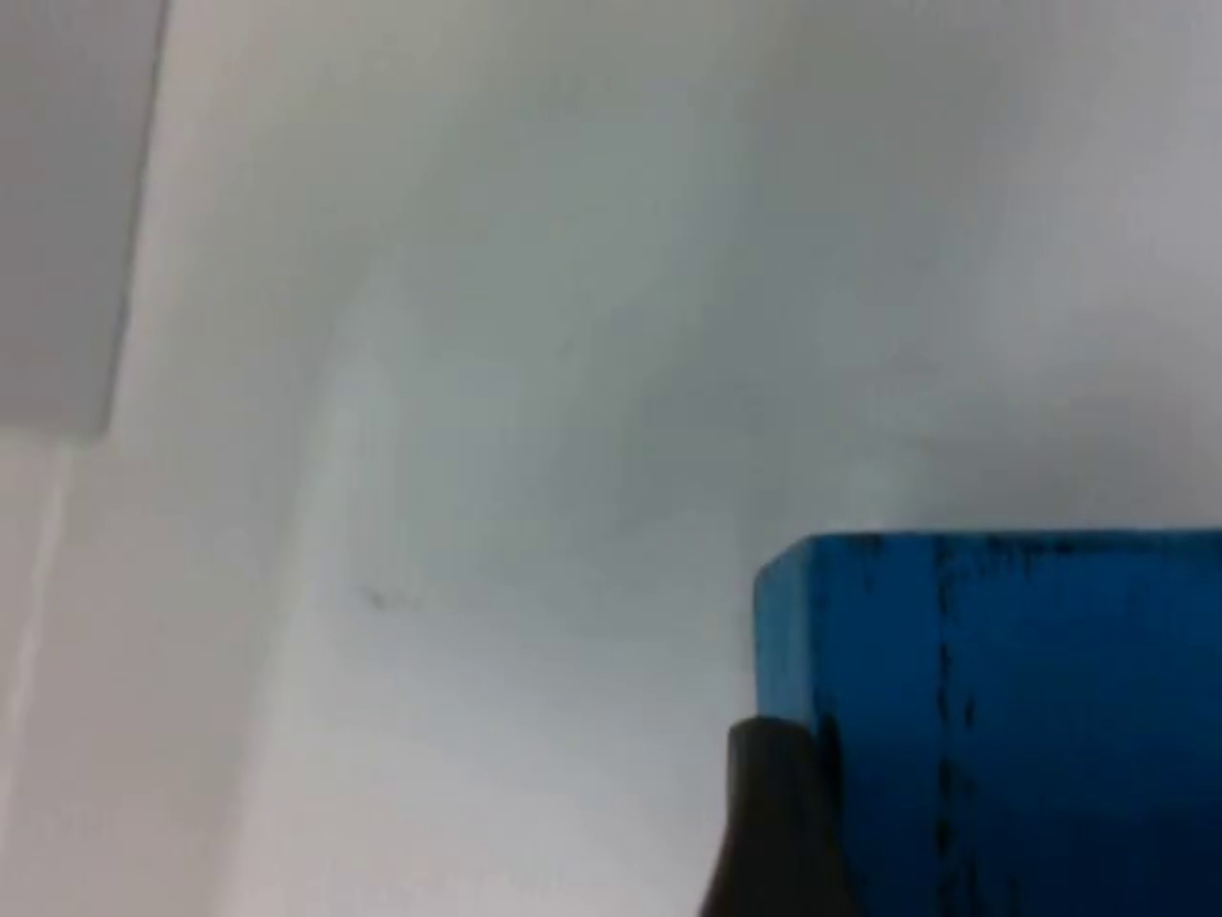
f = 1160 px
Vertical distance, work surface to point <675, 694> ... 0.0 cm.
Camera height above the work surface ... 20.0 cm.
